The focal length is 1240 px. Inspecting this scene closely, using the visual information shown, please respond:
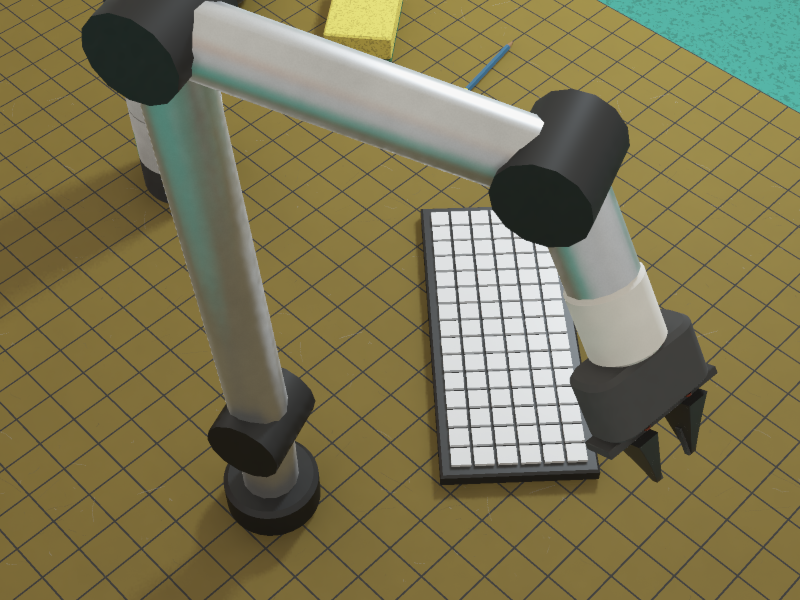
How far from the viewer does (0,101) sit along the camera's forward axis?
1309 millimetres

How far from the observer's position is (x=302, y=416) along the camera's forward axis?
35.95 inches

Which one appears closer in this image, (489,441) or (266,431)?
(266,431)

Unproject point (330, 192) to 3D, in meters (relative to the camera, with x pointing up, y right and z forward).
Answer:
(0.106, -0.069, 1.222)

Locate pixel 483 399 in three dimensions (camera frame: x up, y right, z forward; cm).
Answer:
(-8.4, 7.1, 104.3)

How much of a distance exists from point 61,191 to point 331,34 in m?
0.331

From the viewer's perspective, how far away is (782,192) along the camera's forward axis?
48.02 inches

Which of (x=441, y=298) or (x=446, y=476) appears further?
(x=441, y=298)

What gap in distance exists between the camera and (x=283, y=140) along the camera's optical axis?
126.9 centimetres

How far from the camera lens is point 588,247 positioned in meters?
0.654

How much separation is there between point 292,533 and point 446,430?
6.02 inches

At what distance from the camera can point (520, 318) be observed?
109.8 cm

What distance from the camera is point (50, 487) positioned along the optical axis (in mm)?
1010

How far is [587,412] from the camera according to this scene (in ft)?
2.304

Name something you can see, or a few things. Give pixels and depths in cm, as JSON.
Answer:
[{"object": "keyboard", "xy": [500, 355], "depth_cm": 107.2}]

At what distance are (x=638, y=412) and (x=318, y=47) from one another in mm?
268

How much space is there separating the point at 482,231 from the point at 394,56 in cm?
28.9

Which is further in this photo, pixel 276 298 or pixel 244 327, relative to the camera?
pixel 276 298
